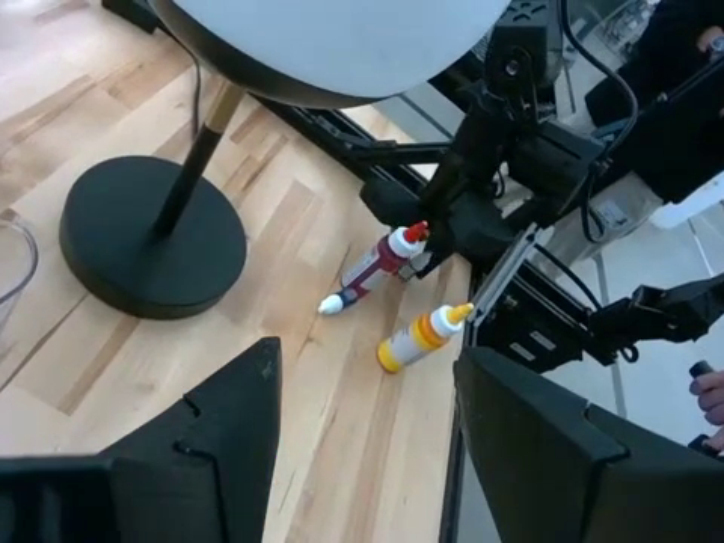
1. Judging from the image, how far is the surface at (53, 275) from the surface at (198, 420)?
roughly 0.355 metres
2. How much depth separates the surface at (352, 420) from the surface at (700, 239)?
roughly 3.934 metres
3. The surface at (198, 420) is how far from the camera?
roughly 0.066 metres
4. Which one is farther, camera-wise: the surface at (53, 275) or the surface at (346, 29)?
the surface at (53, 275)
5. How far off is the surface at (64, 236) from whoever took this picture?
roughly 0.354 metres
6. How far from the camera would you say the surface at (151, 201) is?
roughly 0.405 metres
7. How far are the surface at (700, 239) and the surface at (64, 236) from each other?
roughly 5.110 metres
